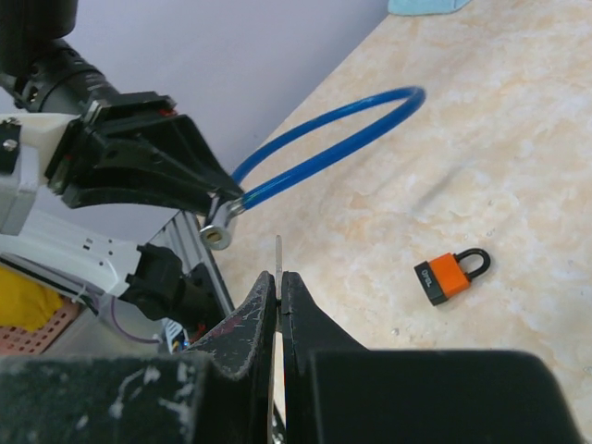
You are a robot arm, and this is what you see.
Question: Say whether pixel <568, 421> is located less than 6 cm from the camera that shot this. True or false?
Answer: True

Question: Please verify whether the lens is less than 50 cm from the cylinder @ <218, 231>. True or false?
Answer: True

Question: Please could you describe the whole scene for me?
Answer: The view looks over a light, mottled tabletop with an orange and black padlock on it and part of a teal object at the top edge. On the left, a black and white robot arm grips a blue loop that looks like a cable lock, and a yellow item can be seen in the lower left corner. The dark jaws of the camera's own gripper reach up from the bottom.

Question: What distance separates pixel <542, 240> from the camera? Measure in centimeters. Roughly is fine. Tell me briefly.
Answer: 38 cm.

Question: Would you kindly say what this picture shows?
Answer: A black gripper points over a pale, mottled surface where an orange and black padlock lies, while another robot arm at the left holds a blue loop with a metal end.

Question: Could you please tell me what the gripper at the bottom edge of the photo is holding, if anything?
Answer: It doesn't appear to be holding anything.

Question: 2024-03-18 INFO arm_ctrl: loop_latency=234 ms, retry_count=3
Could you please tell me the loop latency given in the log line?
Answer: The loop latency is 234 ms.

